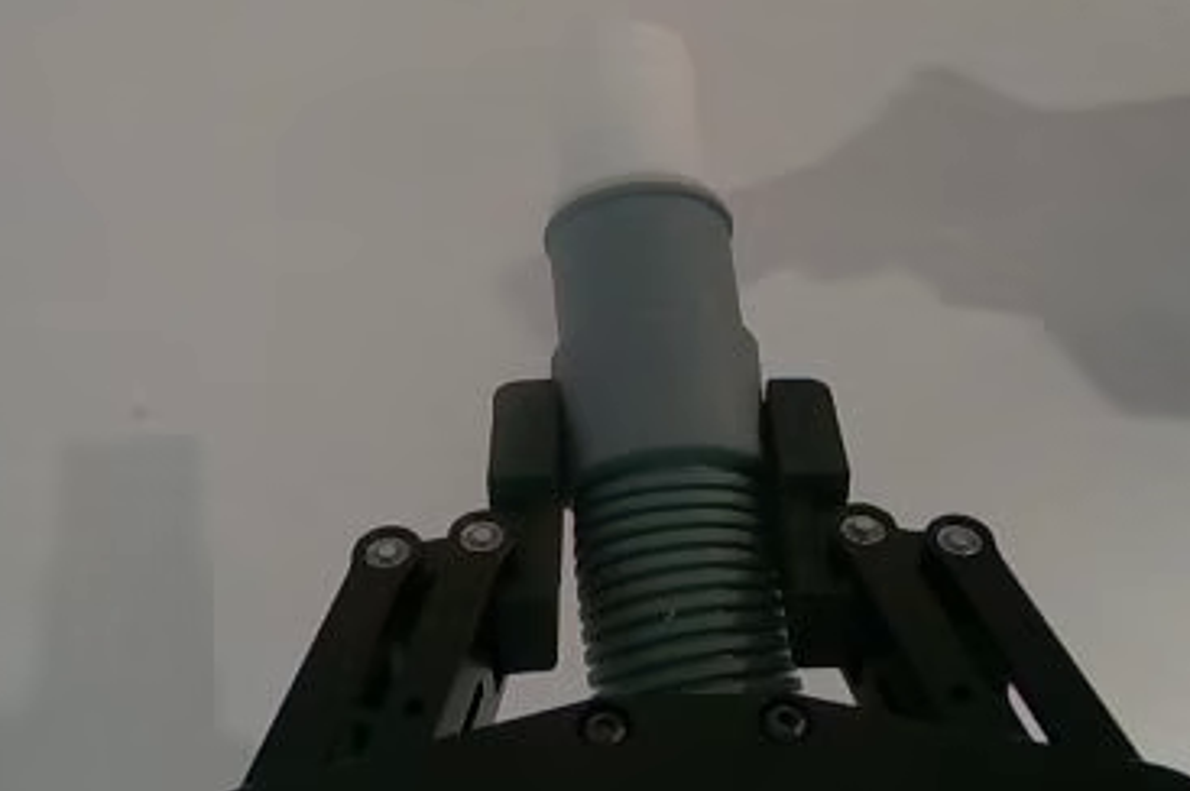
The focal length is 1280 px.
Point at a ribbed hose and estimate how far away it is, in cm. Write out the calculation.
Location: (676, 578)
Opposite edges: (581, 596), (774, 571)
Size in pixels = √((774 − 581)² + (596 − 571)²) = 195 px
Real size ≈ 2.3 cm
Distance from the camera = focal length × real size / size in pixels = 1280 × 2.3 / 195 = 15.1 cm
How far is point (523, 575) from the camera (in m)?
0.149
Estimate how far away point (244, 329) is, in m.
0.294
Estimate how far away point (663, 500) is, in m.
0.154
